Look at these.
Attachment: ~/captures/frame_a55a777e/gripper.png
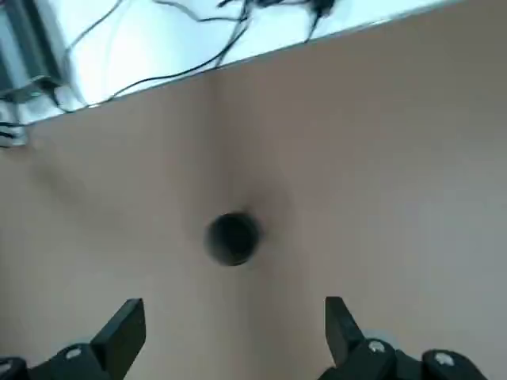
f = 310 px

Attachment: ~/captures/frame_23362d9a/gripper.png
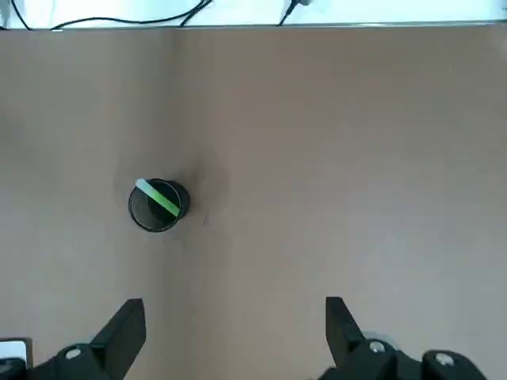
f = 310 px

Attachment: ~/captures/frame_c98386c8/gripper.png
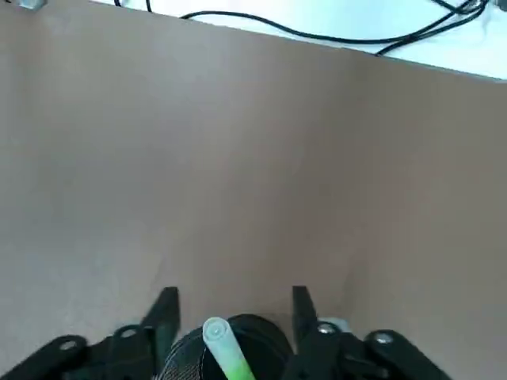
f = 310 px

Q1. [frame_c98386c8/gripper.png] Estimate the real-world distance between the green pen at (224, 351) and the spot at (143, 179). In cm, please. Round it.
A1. Around 21 centimeters

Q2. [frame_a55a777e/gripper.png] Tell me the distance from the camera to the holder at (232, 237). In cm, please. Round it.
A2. Around 60 centimeters

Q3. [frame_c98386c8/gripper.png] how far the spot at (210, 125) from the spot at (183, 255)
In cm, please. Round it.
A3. Around 14 centimeters

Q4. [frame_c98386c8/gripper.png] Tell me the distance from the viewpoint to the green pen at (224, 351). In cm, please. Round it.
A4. Around 17 centimeters

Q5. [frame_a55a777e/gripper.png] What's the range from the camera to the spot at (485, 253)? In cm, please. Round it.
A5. Around 56 centimeters

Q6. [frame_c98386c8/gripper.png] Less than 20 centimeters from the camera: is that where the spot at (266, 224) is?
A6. No

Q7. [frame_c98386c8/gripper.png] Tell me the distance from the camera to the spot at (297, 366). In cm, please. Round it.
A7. Around 8 centimeters

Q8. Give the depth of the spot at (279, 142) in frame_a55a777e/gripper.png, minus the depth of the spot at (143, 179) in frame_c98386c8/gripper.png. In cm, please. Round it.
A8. 29 centimeters

